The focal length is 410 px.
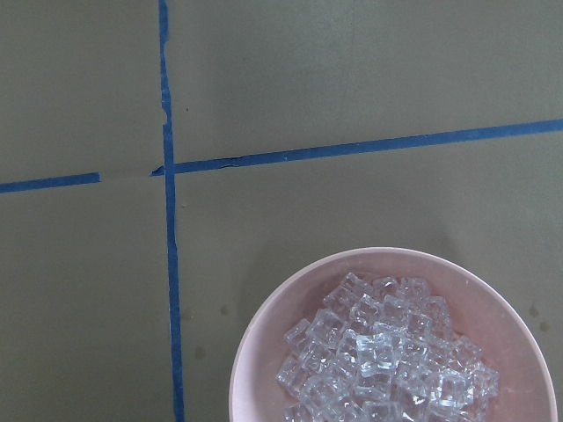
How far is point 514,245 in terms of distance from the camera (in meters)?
0.35

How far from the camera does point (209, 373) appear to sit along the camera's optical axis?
369 mm

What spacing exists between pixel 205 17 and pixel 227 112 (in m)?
0.10

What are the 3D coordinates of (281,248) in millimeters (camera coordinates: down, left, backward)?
(36, 1, -374)

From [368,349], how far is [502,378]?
0.10 metres

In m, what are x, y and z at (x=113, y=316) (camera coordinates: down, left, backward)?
(0.102, 0.160, -0.386)

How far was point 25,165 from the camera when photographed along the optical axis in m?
0.42

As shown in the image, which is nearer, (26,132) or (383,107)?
(383,107)

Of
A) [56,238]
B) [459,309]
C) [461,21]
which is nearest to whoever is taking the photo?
[459,309]

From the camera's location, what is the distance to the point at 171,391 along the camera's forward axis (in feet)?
1.22

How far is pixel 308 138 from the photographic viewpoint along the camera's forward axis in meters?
0.38

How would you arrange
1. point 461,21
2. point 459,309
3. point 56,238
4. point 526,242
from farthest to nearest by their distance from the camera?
point 56,238, point 461,21, point 526,242, point 459,309

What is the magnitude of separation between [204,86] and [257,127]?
69 millimetres

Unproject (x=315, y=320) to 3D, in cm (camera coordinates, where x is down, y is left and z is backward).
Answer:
(8.8, -2.6, -32.4)

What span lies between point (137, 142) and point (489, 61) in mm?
341

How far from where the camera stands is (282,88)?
0.39 m

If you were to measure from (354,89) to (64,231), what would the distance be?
0.31m

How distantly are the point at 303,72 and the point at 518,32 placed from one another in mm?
199

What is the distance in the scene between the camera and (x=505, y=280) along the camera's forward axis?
1.142 ft

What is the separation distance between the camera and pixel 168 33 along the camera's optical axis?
0.41 meters

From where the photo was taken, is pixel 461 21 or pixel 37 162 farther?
pixel 37 162

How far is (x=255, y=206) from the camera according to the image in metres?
0.38
